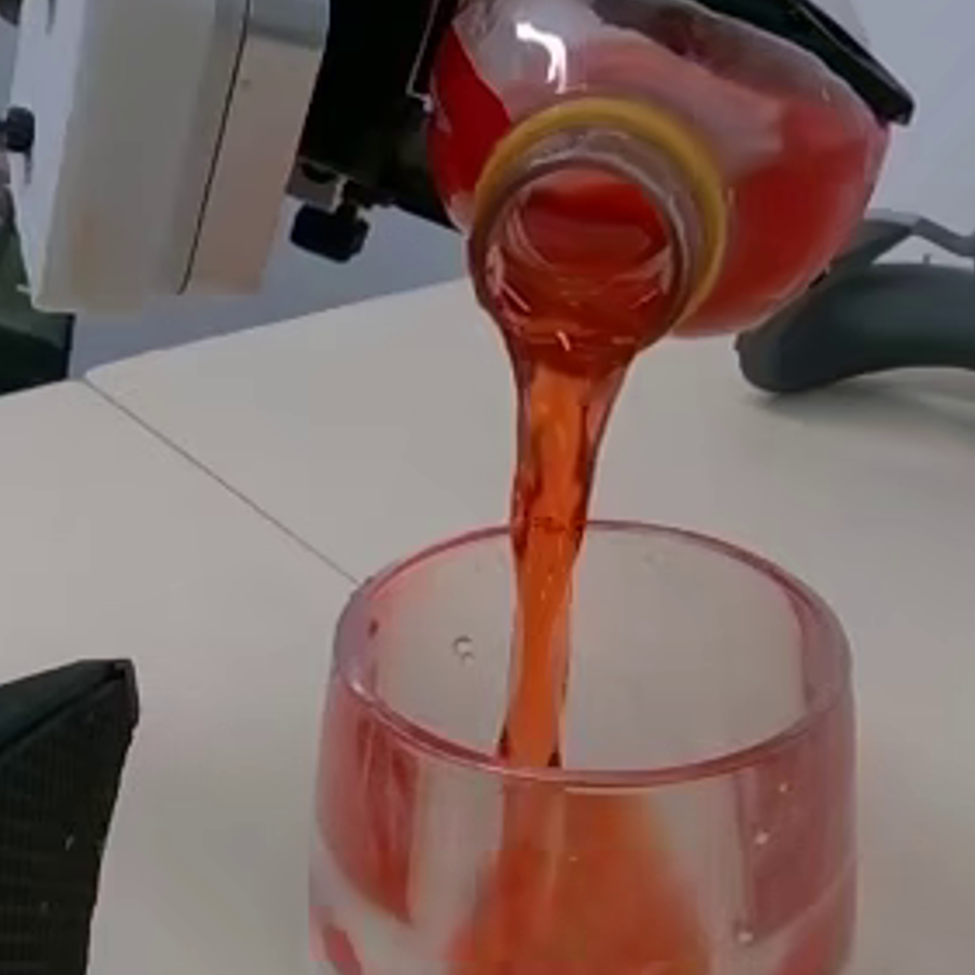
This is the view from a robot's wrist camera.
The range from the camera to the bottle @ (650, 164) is 167 millimeters.
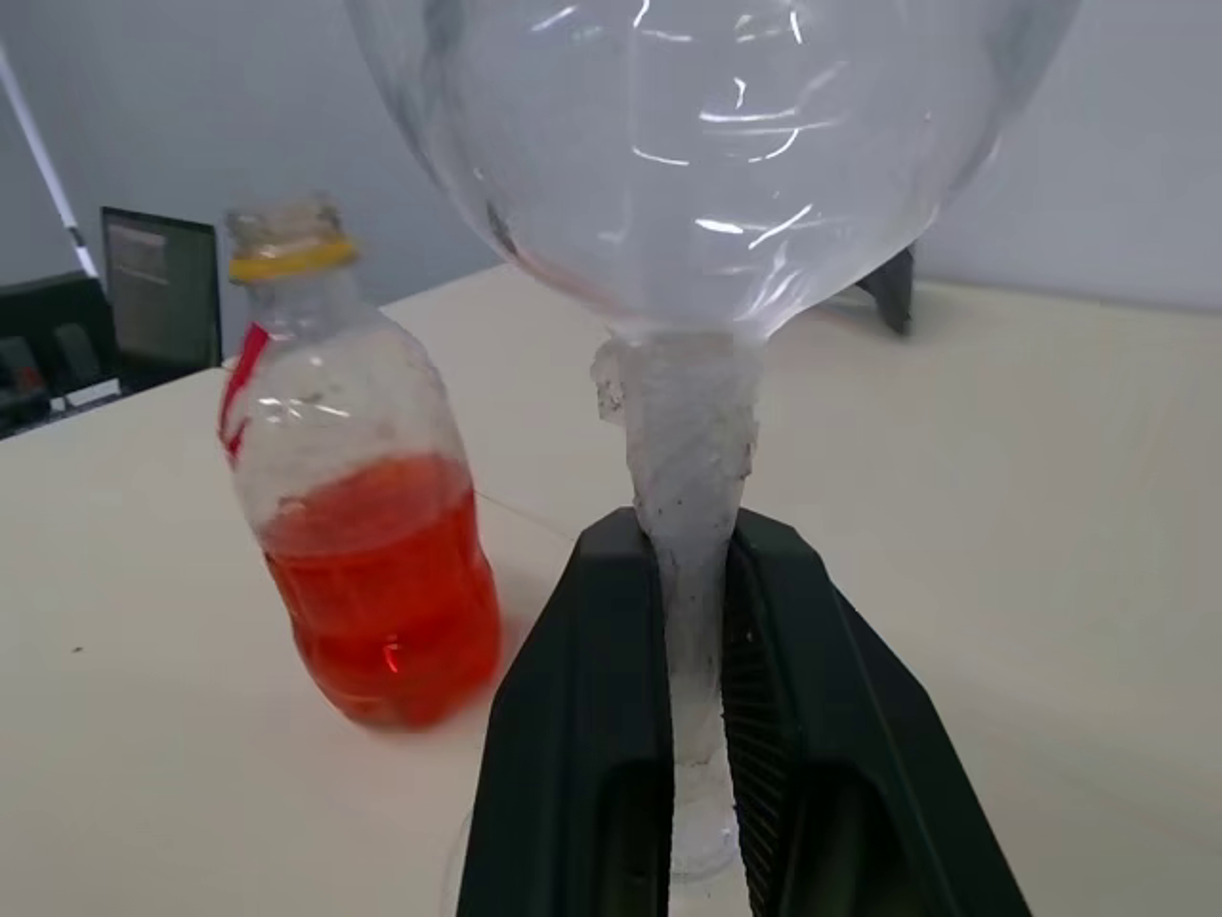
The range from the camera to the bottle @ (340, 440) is 194 millimeters.
